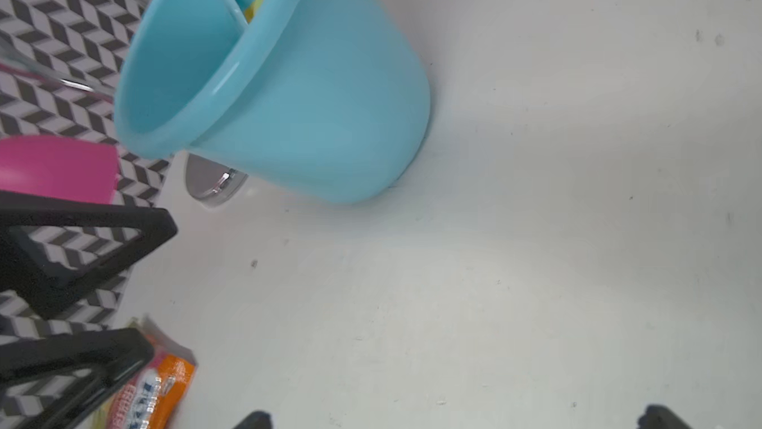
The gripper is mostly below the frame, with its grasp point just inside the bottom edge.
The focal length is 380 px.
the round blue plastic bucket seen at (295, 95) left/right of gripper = left
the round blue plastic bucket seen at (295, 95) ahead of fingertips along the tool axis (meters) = 0.178
